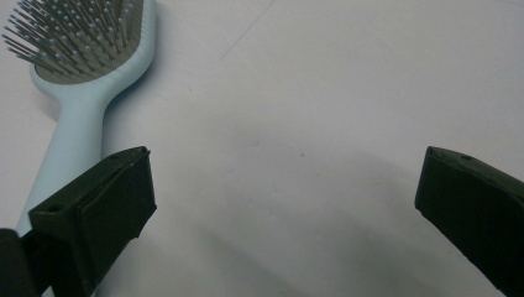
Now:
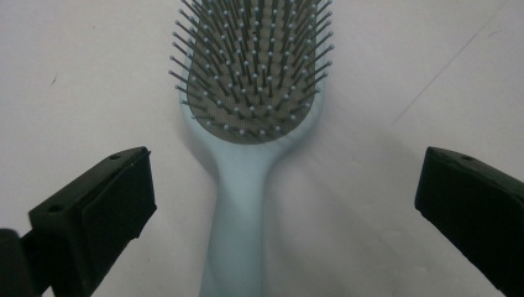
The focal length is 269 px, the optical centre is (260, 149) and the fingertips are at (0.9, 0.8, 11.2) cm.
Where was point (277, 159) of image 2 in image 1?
[114, 92]
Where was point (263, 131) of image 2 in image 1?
[95, 70]
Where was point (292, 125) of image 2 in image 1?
[121, 61]
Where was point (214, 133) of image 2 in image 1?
[55, 81]
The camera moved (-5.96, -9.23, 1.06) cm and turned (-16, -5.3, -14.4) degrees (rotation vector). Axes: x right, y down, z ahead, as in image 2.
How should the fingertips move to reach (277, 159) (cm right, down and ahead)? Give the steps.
Match in image 1: (114, 92)
Lens distortion: small
With the camera's turn undone = (114, 92) rotated by (16, 5.3, 14.4) degrees = (159, -24)
Disparity in y = -24 − 159 = -183 px
Pixels from centre = -24 − 149 = -173 px
Depth = (focal length × move down − pixels from centre × move ahead) / disparity = (269 × (-9.23) − (-173) × 1.06) / (-183) = (-2482.87 − (-183.38)) / (-183) = -2299.49 / (-183) = 12.6 cm
Right of the camera = (x − centre x) × depth / focal length = (277 − 260) × 12.6 / 269 = 0.8 cm
Down from the camera = (y − centre y) × depth / focal length = (159 − 149) × 12.6 / 269 = 0.5 cm
From the fingertips = (right, down, depth) − fingertips = (0.8, 0.5, 12.6) − (0.9, 0.8, 11.2) = (-0.1, -0.3, 1.4) cm
If I closed now, would that point be between the fingertips? maybe
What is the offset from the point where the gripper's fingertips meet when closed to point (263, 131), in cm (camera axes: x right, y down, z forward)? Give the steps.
Match in image 1: (95, 70)
Lens distortion: small
With the camera's turn undone = (95, 70) rotated by (16, 5.3, 14.4) degrees = (142, -56)
Disparity in y = -56 − 131 = -187 px
Pixels from centre = -56 − 149 = -205 px
Depth = (focal length × move down − pixels from centre × move ahead) / disparity = (269 × (-9.23) − (-205) × 1.06) / (-187) = (-2482.87 − (-217.3)) / (-187) = -2265.57 / (-187) = 12.1 cm
Right of the camera = (x − centre x) × depth / focal length = (263 − 260) × 12.1 / 269 = 0.1 cm
Down from the camera = (y − centre y) × depth / focal length = (131 − 149) × 12.1 / 269 = -0.8 cm
From the fingertips = (right, down, depth) − fingertips = (0.1, -0.8, 12.1) − (0.9, 0.8, 11.2) = (-0.8, -1.6, 0.9) cm
If I closed now, would that point be between the fingertips? maybe
